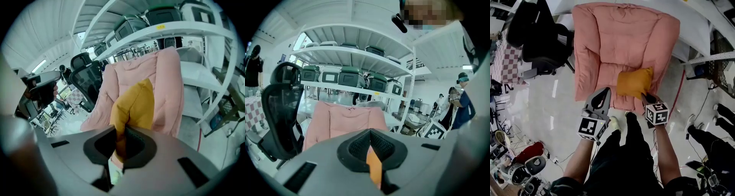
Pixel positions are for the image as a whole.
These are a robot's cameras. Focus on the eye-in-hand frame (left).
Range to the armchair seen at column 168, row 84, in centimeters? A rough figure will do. Depth: 24 centimeters.
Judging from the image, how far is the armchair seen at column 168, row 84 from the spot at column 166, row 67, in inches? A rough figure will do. About 4 inches.
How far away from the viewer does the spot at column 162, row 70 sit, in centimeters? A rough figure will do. About 28 centimeters from the camera.
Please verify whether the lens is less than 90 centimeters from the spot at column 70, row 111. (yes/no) No.
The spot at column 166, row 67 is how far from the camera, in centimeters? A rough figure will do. Roughly 26 centimeters from the viewpoint.
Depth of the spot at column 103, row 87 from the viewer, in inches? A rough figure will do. I'd say 22 inches.
